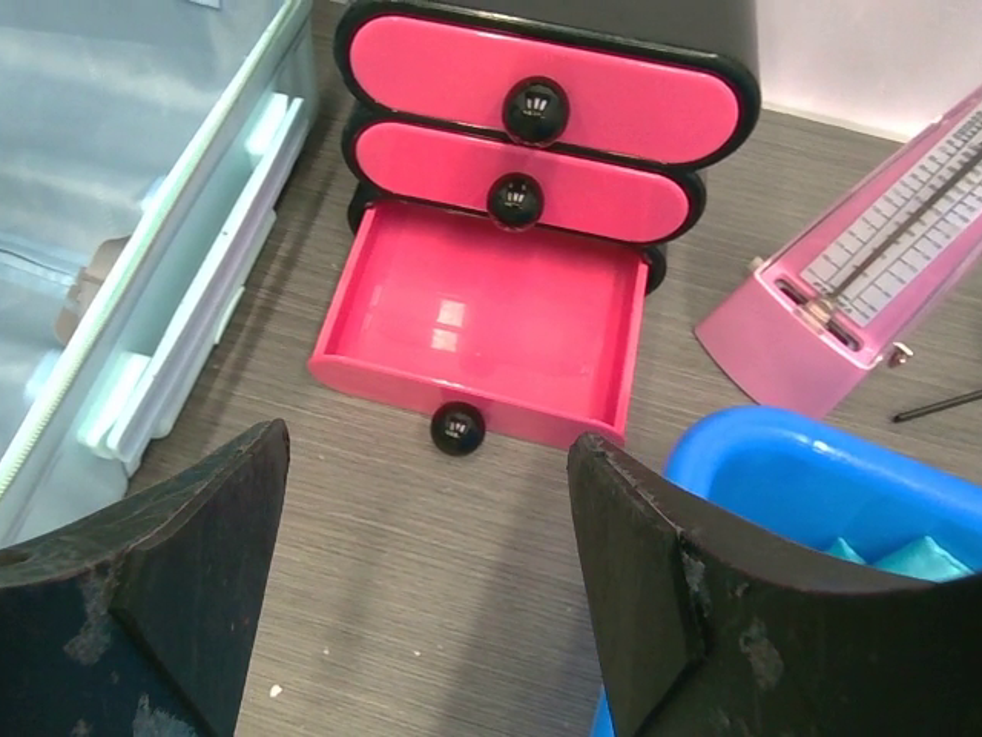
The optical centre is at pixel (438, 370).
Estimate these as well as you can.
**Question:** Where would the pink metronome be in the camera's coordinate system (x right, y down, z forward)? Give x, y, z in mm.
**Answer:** (218, -67, 317)

